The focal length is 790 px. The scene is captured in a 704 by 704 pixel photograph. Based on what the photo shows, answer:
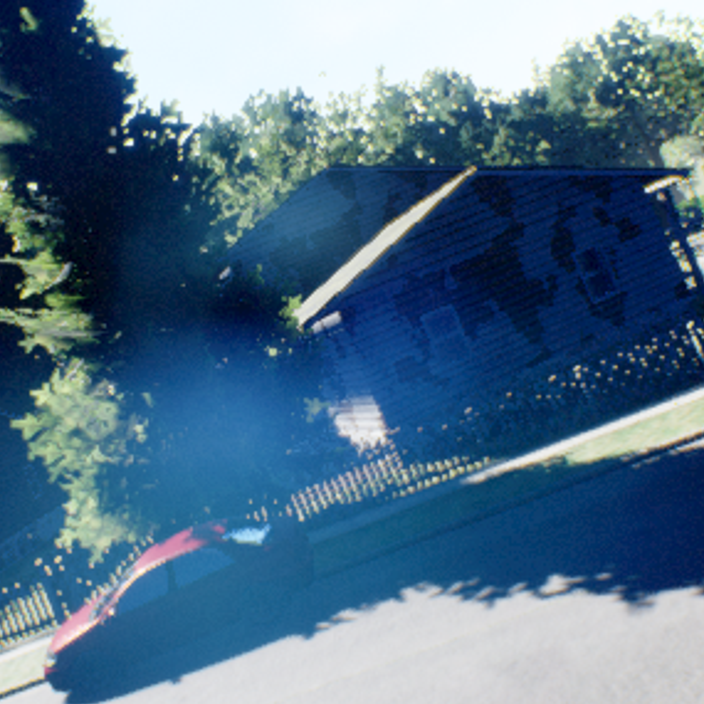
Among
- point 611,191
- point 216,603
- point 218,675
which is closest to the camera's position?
point 218,675

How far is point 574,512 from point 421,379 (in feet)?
29.2

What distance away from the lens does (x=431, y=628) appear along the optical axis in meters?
10.6

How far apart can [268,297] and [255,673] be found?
8.85 m

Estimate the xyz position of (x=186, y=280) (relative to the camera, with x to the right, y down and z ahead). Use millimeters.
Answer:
(-3729, -1610, 17131)

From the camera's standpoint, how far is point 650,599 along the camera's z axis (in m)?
9.23

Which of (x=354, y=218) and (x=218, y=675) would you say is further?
(x=354, y=218)

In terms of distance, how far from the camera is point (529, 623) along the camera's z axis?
9.69m

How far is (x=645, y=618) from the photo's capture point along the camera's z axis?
8.85m

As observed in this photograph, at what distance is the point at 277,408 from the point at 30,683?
717 centimetres

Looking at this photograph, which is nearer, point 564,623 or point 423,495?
point 564,623

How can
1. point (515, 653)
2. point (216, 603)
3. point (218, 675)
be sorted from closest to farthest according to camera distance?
point (515, 653) → point (218, 675) → point (216, 603)

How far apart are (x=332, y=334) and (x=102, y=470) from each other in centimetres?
815

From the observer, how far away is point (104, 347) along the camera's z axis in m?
16.3

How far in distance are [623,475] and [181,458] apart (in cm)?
852

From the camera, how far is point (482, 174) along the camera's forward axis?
72.2 feet

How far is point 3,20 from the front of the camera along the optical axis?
16.4m

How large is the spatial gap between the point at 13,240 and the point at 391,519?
115ft

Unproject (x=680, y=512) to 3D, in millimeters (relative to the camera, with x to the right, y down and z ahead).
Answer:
(4335, 2126, 11328)

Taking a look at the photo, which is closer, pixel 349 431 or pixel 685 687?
pixel 685 687

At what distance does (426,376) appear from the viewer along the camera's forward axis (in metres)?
21.5

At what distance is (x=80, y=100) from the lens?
16.8 m

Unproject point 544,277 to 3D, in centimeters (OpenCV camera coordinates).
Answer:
(527, -214, 2288)
